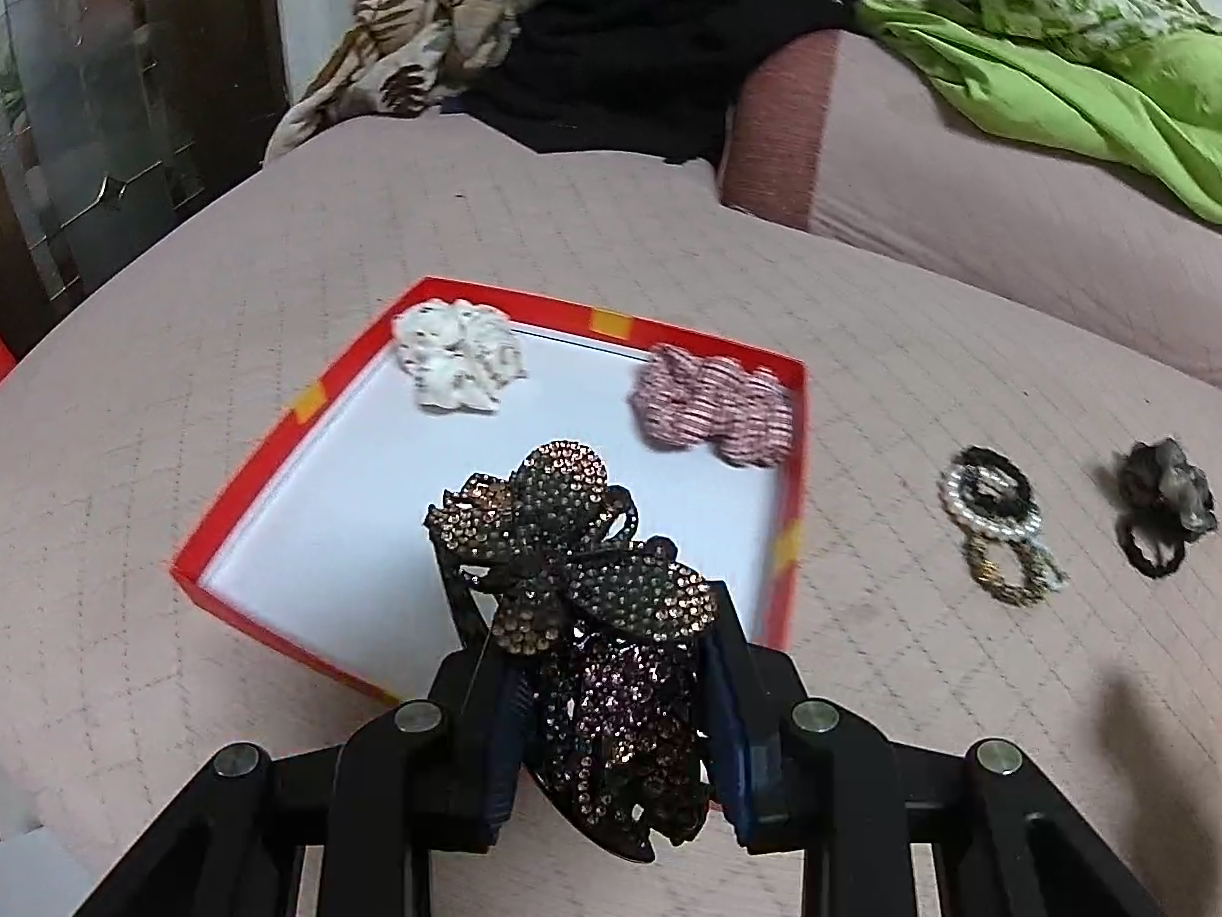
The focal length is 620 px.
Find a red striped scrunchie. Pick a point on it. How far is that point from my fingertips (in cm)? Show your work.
Where the fingertips would meet: at (617, 600), depth ≈ 13.1 cm
Red striped scrunchie: at (712, 407), depth ≈ 32.7 cm
Ahead = object depth − fingertip depth = 32.7 − 13.1 = 19.6 cm
Right of the fingertips ≈ 5.1 cm
Down from the fingertips ≈ -5.2 cm
Straight-line distance = √(ahead² + right² + down²) = √(19.6² + 5.1² + (-5.2)²) = 20.9 cm
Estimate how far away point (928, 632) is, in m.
0.28
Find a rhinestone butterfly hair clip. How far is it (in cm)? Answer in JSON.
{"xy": [574, 561], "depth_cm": 10.8}
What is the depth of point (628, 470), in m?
0.33
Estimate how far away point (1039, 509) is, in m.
0.34
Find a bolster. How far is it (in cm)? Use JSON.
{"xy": [1004, 212], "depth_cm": 52.1}
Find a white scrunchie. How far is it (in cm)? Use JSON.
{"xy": [455, 355], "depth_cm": 33.0}
